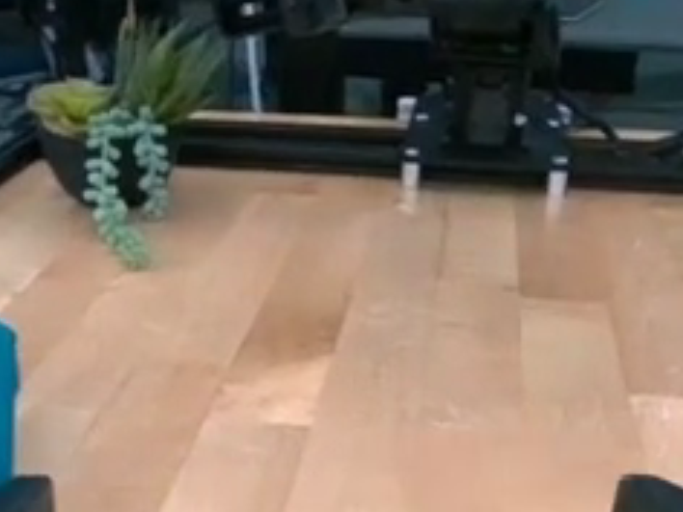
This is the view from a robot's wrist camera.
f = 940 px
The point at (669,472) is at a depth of 0.38 m.
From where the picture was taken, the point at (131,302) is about 0.52 m away.
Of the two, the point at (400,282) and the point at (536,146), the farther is the point at (536,146).
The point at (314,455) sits 0.39 m from the camera.
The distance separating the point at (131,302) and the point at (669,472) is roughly 0.29 m.
